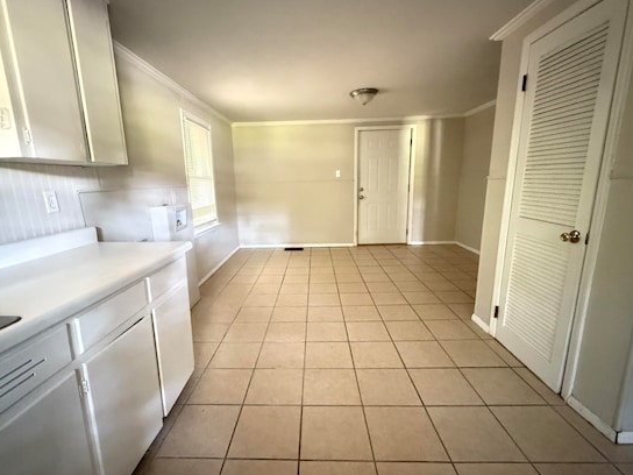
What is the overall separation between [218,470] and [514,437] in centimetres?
143

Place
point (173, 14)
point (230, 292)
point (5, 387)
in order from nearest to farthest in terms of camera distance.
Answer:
point (5, 387)
point (173, 14)
point (230, 292)

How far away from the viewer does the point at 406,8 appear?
68.7 inches

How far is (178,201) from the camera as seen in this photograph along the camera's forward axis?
2841mm

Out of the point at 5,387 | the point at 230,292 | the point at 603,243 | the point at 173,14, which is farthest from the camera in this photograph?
the point at 230,292

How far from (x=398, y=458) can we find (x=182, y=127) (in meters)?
3.33

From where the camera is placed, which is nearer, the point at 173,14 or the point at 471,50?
the point at 173,14

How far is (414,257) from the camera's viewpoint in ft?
14.7

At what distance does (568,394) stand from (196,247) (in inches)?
129

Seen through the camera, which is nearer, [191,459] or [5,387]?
[5,387]

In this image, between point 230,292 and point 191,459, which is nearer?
point 191,459

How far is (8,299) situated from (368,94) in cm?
330

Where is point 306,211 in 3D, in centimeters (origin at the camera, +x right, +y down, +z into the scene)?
(-20, -48, 514)

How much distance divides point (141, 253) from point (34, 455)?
0.86m

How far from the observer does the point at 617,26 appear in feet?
4.40

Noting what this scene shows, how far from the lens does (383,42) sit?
2.15 m

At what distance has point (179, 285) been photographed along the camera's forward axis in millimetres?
1537

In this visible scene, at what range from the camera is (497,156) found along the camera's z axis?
2.21 metres

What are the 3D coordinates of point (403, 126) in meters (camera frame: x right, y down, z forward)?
(1.45, -1.89, 4.86)

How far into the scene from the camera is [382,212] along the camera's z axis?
519cm

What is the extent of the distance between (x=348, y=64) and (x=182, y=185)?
2.03 meters

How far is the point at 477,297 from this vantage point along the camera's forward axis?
2.51m

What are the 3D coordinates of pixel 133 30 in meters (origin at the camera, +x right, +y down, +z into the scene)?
(-1.24, -1.39, 1.84)
